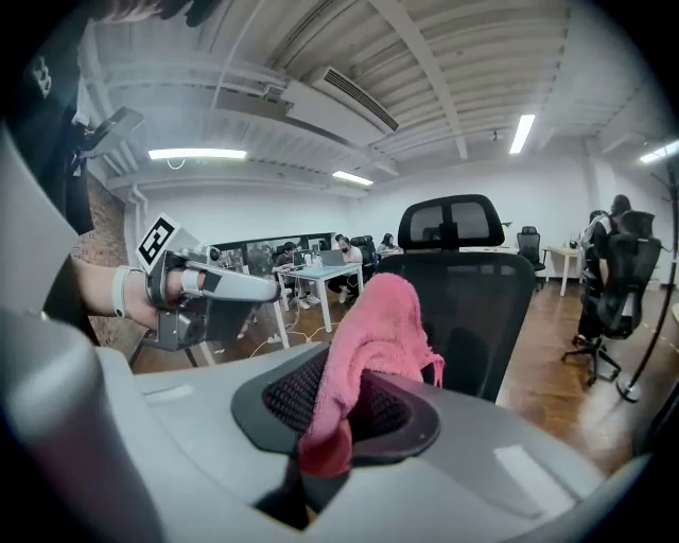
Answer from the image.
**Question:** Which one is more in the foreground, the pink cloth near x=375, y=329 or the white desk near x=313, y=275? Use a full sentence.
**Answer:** Of the pink cloth near x=375, y=329 and the white desk near x=313, y=275, the one in front from the camera's view is the pink cloth.

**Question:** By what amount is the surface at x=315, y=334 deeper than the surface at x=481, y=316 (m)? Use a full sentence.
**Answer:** The distance from the camera to the surface at x=315, y=334 exceeds that to the surface at x=481, y=316 by 1.57 m.

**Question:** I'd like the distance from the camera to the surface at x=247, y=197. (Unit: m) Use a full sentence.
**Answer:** The distance from the camera to the surface at x=247, y=197 is 2.95 m.

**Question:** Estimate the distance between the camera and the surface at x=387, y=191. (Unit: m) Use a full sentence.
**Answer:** The surface at x=387, y=191 has a depth from the camera of 4.09 m.

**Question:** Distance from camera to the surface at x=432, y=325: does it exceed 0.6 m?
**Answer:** No

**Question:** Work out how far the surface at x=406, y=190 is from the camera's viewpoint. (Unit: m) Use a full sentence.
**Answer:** Relative to the camera, the surface at x=406, y=190 sits at a depth of 3.72 m.

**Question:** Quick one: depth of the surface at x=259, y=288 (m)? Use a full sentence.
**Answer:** In this image, the depth of the surface at x=259, y=288 is roughly 0.14 m.

